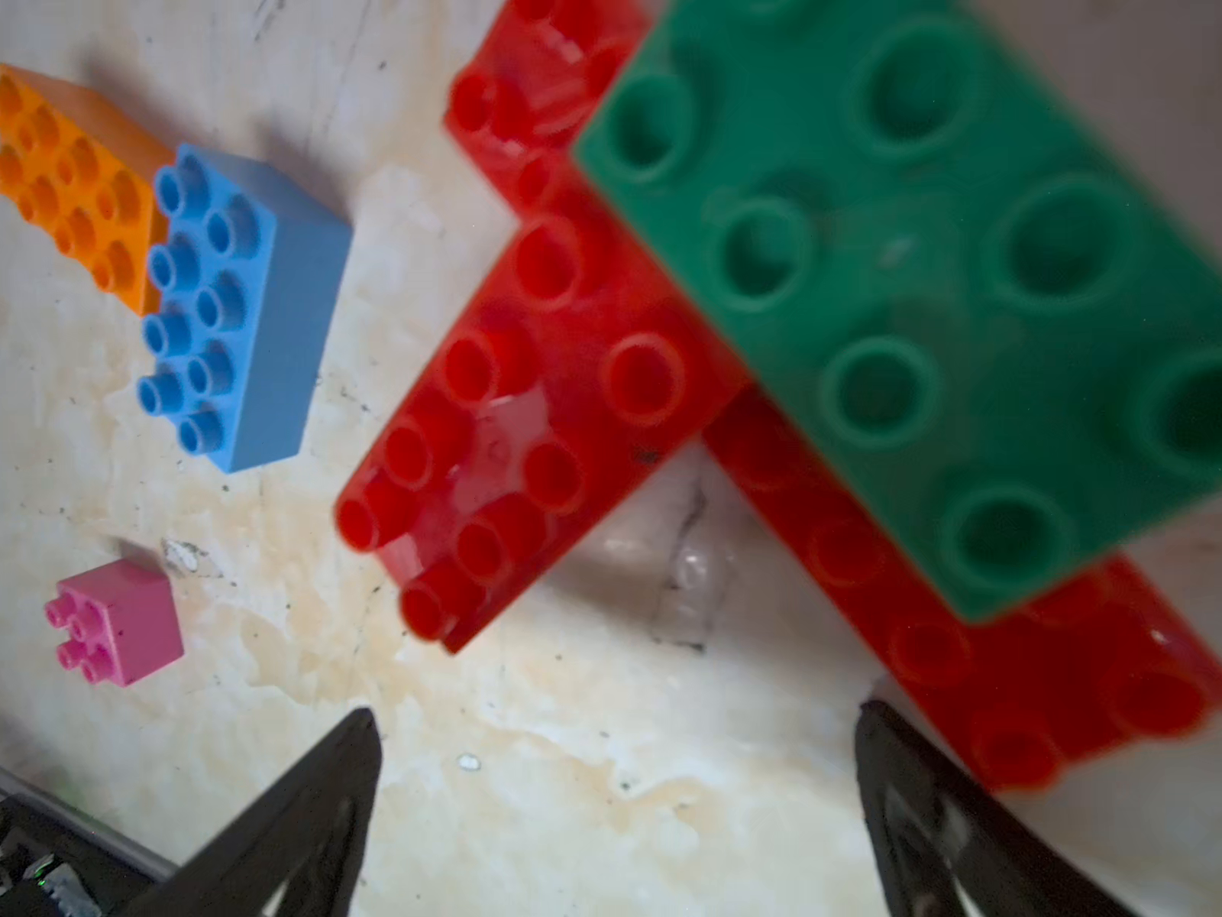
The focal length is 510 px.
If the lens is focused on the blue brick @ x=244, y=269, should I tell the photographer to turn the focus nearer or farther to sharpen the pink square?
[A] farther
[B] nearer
A
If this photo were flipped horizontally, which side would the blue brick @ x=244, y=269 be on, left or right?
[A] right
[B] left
A
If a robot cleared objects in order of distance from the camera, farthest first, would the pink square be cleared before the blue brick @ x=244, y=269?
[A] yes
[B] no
A
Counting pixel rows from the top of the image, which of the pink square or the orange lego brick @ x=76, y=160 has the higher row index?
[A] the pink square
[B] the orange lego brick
A
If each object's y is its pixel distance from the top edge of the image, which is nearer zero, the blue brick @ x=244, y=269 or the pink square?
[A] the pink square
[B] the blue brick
B
